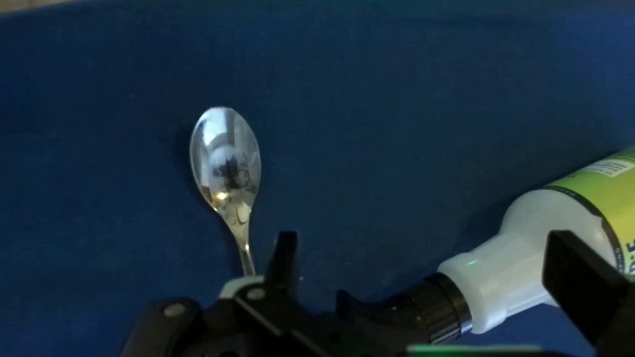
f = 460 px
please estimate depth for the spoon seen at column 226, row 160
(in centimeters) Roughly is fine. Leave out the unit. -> 22
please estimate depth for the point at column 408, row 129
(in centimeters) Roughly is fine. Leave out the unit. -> 27
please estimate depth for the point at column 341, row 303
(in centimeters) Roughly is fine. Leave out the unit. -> 22
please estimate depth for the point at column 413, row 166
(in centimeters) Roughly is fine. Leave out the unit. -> 26
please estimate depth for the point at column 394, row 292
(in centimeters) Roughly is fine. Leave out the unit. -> 25
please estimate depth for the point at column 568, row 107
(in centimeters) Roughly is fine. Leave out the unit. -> 30
